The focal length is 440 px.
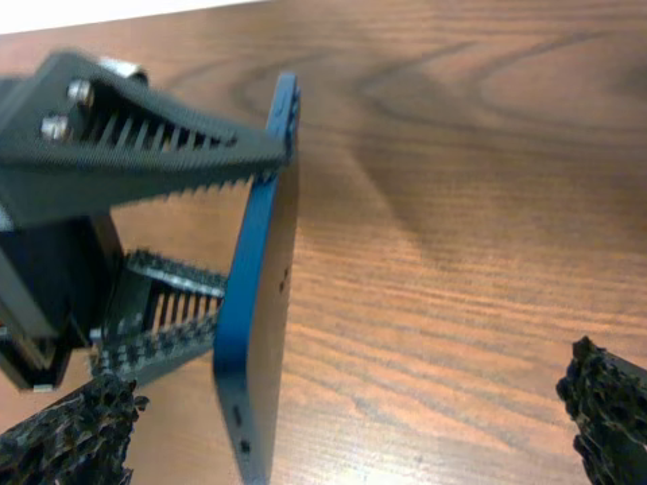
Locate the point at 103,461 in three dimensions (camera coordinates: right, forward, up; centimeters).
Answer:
(-4.4, 8.8, -4.4)

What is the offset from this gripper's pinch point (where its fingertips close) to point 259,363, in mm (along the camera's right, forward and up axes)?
(-17, 11, 5)

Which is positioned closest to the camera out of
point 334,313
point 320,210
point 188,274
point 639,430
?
point 639,430

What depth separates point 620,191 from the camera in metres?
0.272

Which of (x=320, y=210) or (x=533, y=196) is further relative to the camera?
(x=320, y=210)

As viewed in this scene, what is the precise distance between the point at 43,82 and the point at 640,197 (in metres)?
0.313

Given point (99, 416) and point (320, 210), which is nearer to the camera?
point (99, 416)

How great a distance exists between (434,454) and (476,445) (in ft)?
0.086

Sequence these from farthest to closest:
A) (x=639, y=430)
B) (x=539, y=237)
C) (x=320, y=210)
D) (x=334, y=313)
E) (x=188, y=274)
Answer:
(x=320, y=210)
(x=334, y=313)
(x=539, y=237)
(x=188, y=274)
(x=639, y=430)

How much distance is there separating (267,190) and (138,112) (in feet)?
0.164

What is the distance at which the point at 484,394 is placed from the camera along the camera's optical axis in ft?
0.883

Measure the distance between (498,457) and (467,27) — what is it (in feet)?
1.005

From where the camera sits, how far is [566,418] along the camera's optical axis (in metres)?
0.252

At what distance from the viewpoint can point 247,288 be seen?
102mm

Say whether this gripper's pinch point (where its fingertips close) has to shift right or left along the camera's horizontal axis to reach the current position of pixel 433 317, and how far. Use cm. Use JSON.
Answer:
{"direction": "right", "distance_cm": 7.2}

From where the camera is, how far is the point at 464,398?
27.2 centimetres

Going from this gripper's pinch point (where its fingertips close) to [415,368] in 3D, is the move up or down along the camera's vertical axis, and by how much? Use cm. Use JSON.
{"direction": "down", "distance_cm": 4.9}

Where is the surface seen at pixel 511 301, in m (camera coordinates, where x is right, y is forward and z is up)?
(0.121, 0.277, -0.038)

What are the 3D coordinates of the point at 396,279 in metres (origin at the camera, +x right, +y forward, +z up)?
(0.052, 0.305, -0.026)

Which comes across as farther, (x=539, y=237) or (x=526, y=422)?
(x=539, y=237)

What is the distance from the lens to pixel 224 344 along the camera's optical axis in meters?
0.092

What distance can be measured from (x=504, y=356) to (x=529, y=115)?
0.167 metres

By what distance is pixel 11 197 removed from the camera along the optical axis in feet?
0.339

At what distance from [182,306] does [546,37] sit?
31.1 cm

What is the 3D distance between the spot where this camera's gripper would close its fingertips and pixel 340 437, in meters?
0.219

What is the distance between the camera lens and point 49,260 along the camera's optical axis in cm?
14.0

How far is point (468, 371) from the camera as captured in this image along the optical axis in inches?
10.86
